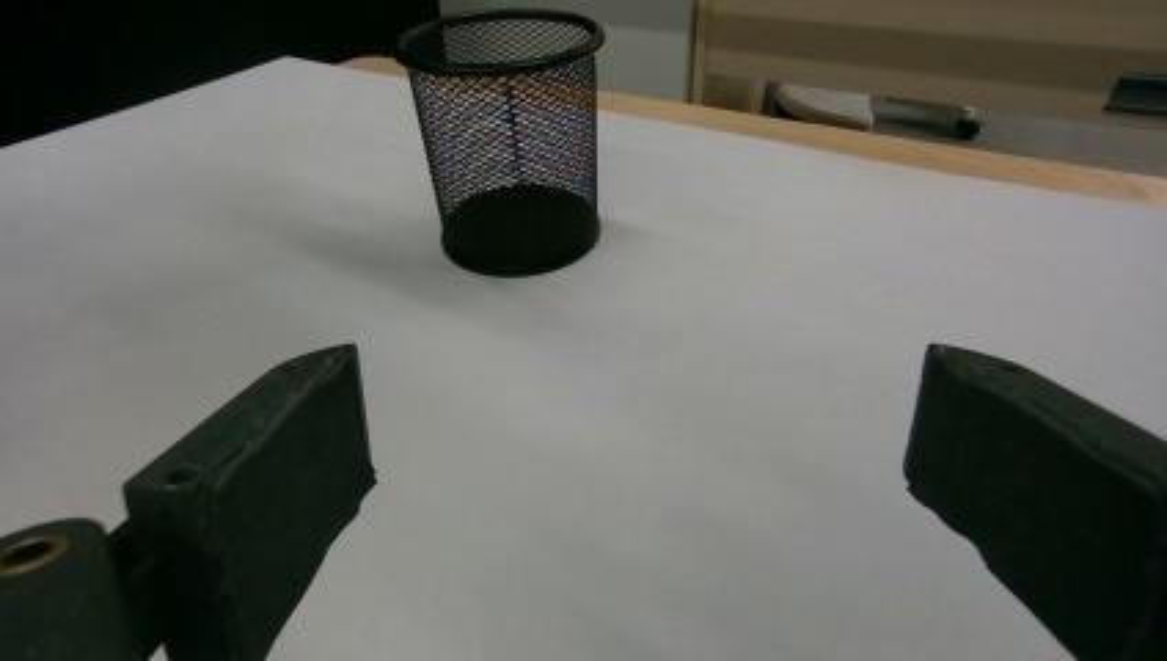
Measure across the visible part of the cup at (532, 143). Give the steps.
Physical span: about 7.5 cm
Opposite edges: (425, 143), (595, 143)
Span in the image = 595 - 425 = 170 px
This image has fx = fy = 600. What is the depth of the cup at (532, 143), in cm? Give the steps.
Depth = focal length * physical span / span in the image = 600 * 7.5 / 170 = 26.5 cm
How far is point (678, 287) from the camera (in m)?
0.27
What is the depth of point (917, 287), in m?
0.27
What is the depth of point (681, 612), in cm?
16.0
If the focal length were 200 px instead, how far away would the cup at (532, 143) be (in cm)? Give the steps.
Depth = focal length * physical span / span in the image = 200 * 7.5 / 170 = 8.8 cm
